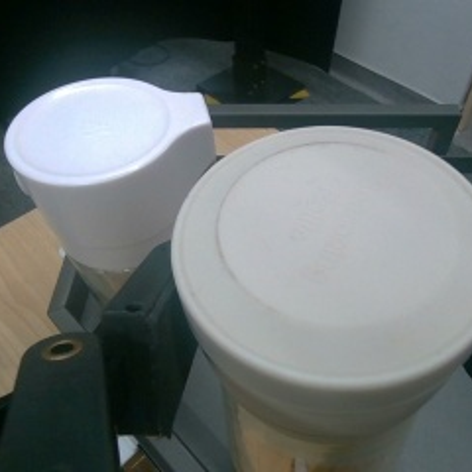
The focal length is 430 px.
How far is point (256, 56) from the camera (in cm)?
159.8
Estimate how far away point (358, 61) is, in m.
1.869
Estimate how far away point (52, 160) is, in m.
0.131
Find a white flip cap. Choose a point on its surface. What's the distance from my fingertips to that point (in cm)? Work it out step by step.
Where the fingertips would meet: at (318, 261), depth ≈ 11.2 cm
White flip cap: at (109, 156), depth ≈ 13.3 cm
Ahead = object depth - fingertip depth = 13.3 - 11.2 = 2.1 cm
Right of the fingertips ≈ -6.4 cm
Down from the fingertips ≈ -3.2 cm
Straight-line distance = √(ahead² + right² + down²) = √(2.1² + (-6.4)² + (-3.2)²) = 7.5 cm
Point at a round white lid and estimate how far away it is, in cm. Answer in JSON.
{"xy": [339, 244], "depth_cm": 7.3}
